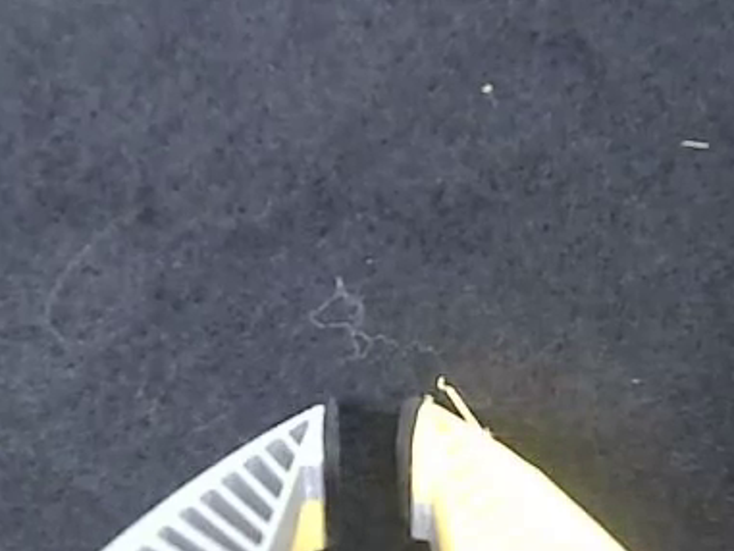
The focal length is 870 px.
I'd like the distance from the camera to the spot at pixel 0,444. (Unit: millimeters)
130 mm
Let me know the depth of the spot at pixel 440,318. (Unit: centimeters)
12.3 cm
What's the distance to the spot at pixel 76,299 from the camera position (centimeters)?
12.6 cm
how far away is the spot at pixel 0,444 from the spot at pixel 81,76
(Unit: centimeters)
5.5 cm
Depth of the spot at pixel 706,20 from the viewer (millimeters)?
116 mm
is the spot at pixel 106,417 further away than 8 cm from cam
Yes
